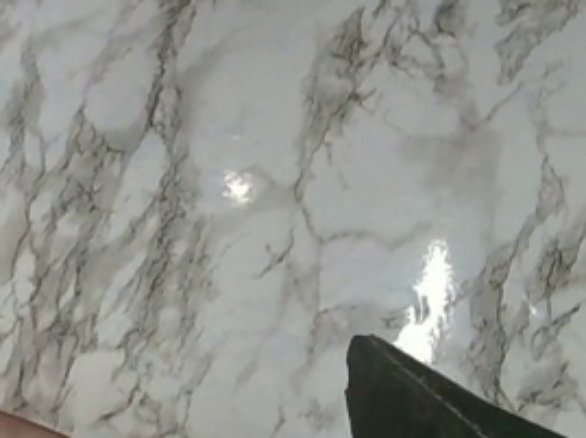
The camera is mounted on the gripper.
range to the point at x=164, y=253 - 47.2cm
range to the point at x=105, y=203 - 49.6cm
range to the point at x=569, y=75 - 48.3cm
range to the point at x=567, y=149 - 46.1cm
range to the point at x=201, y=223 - 47.8cm
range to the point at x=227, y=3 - 55.7cm
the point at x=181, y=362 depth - 43.7cm
